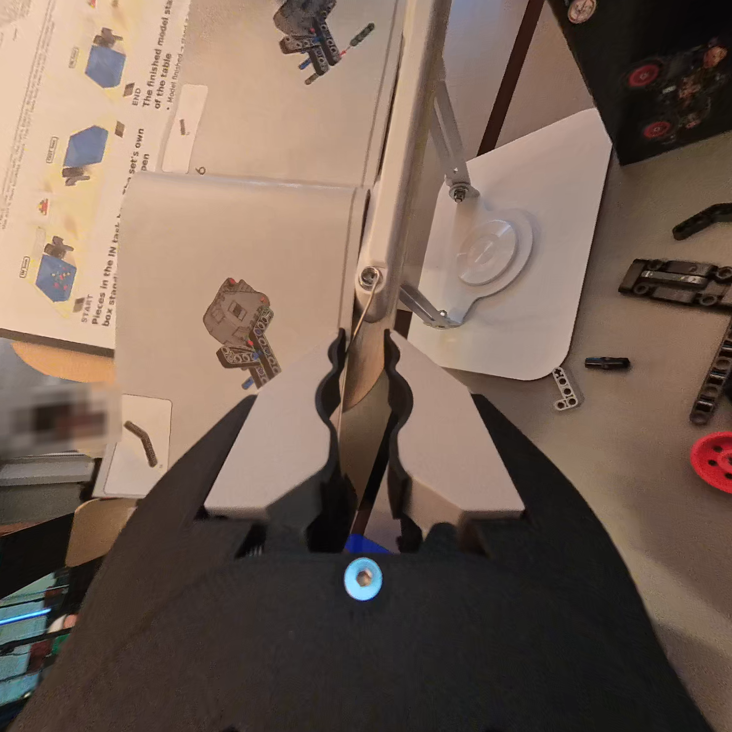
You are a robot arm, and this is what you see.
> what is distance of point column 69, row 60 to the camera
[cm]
18.8 centimeters
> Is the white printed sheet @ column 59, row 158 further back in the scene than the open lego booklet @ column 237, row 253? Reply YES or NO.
YES
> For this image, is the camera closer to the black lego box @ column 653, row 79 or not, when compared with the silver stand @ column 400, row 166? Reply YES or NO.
NO
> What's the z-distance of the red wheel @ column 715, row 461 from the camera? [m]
0.165 meters
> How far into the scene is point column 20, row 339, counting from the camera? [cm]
17.8 centimeters
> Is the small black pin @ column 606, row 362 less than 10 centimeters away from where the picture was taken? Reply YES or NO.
NO
